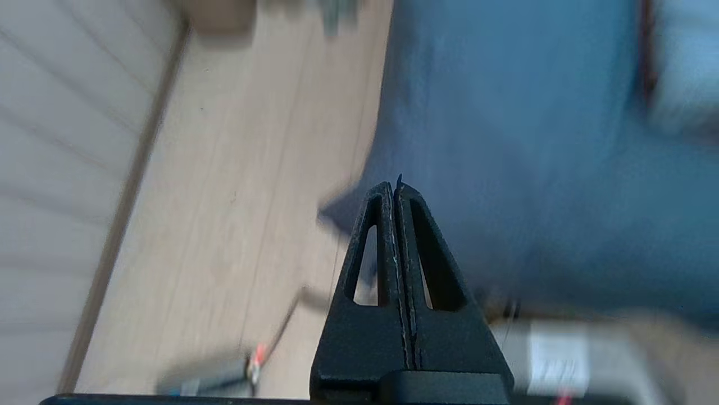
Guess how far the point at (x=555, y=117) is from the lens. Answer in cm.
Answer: approximately 39.7 cm
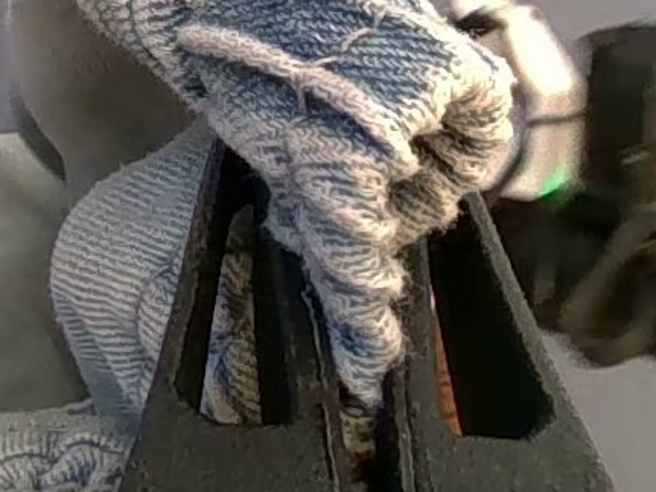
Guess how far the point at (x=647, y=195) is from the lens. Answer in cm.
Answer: approximately 35.9 cm
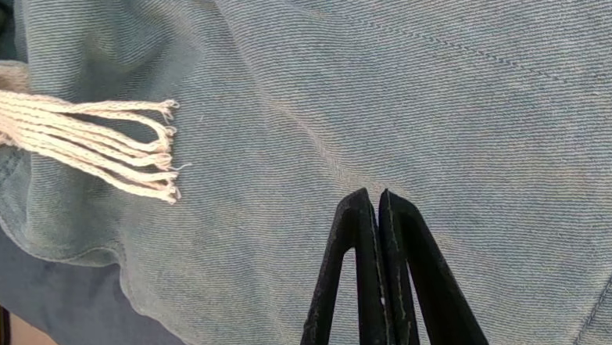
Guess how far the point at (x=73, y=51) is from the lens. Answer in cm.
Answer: approximately 21.5 cm
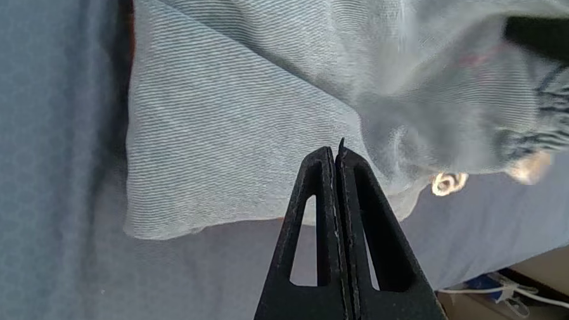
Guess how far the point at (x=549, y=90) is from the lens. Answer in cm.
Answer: approximately 19.9 cm
